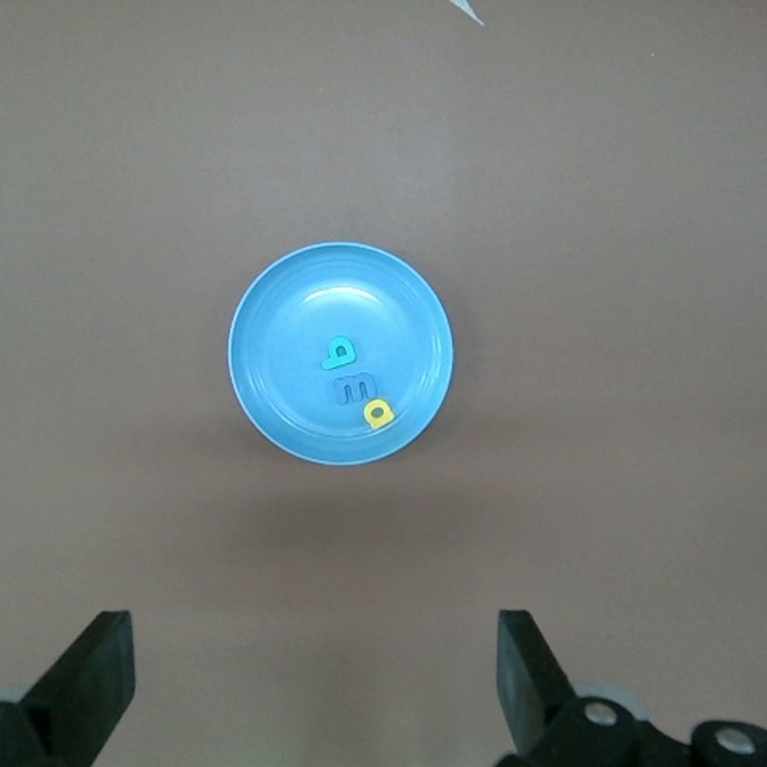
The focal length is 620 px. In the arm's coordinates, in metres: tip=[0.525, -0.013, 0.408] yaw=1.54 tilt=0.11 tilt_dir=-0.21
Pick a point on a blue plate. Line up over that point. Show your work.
Blue plate: at (339, 350)
Going straight down, the gripper lands at: (354, 369)
Error right in the image ≈ -0.013 m
Error up in the image ≈ 0.018 m
Image right, in the arm's axes = (cos(yaw), sin(yaw)) = (cos(1.54), sin(1.54)) = (0.031, 1.000)
Image up, in the arm's axes = (-sin(yaw), cos(yaw)) = (-1.000, 0.031)
Move = error right * image right + error up * image up = -0.013 * (0.031, 1.000) + 0.018 * (-1.000, 0.031) = (-0.018, -0.012) m
Target = tip + move = (0.525, -0.013) + (-0.018, -0.012) = (0.507, -0.025) m
Distance to move = sqrt((-0.018)^2 + (-0.012)^2) = 0.022 m
Lined up before the move (within 0.02 m)? 0.022 >= 0.02, so no
